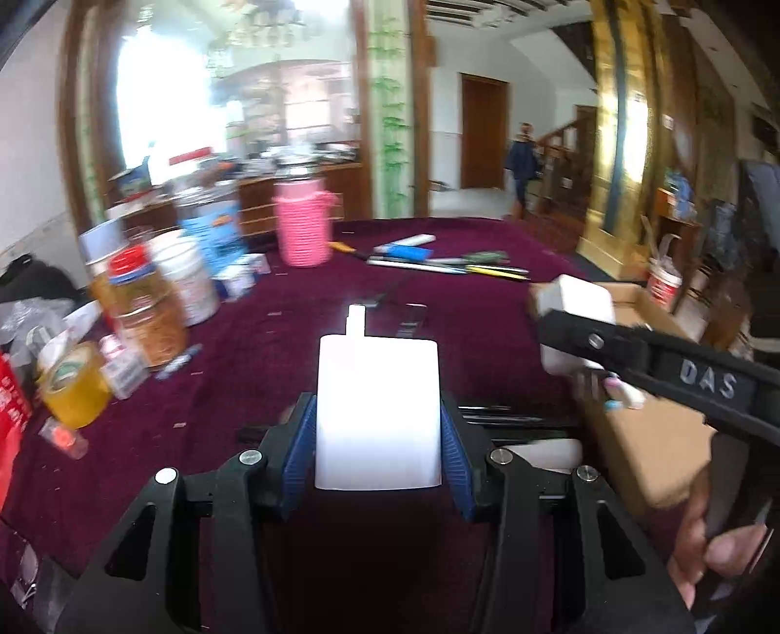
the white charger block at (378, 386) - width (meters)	0.044
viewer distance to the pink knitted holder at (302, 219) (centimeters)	44.0
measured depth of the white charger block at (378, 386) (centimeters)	10.4
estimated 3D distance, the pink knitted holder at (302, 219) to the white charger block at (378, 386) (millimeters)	397
